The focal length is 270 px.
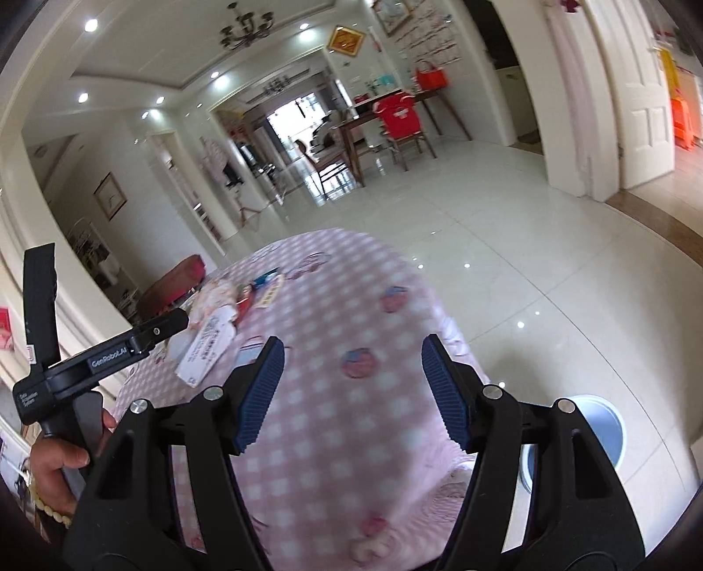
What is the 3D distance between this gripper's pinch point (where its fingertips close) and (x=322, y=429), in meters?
0.069

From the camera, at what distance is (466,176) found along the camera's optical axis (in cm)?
189.8

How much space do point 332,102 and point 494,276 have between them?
14.693 feet

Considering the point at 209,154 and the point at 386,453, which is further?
the point at 209,154

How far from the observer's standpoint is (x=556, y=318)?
74.8cm

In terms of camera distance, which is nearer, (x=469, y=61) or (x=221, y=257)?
(x=469, y=61)

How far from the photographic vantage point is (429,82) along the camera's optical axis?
7.558 feet

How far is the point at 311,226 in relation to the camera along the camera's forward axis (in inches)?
98.83

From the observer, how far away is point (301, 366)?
203 millimetres

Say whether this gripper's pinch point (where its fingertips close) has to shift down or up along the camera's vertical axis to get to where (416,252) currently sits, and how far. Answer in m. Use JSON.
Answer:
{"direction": "up", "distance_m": 0.138}

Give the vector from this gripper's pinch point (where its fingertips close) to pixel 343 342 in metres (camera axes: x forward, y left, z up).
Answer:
(0.074, 0.009, -0.018)

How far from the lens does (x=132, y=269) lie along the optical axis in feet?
8.502

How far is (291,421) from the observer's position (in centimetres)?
16.3

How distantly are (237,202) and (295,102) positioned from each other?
2100mm

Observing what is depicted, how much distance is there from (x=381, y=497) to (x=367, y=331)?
12.2cm

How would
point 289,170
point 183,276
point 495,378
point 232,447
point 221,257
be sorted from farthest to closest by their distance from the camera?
point 289,170, point 221,257, point 183,276, point 495,378, point 232,447

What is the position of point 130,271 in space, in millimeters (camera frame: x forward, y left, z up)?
(2592, 2838, -8)

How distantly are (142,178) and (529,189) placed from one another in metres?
3.594

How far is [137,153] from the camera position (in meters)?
2.064

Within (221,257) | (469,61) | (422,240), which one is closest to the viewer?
(422,240)

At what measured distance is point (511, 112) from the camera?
190.6 cm

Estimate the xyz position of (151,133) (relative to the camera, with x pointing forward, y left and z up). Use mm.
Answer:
(2381, 2547, 1734)

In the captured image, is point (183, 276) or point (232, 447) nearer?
point (232, 447)

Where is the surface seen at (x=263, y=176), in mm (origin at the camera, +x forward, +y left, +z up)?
(4396, 1579, 1666)

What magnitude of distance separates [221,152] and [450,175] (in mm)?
3303

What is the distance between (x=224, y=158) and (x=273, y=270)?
4059 mm

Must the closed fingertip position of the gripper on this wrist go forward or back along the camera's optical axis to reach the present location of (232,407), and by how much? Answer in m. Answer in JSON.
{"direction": "back", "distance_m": 0.059}
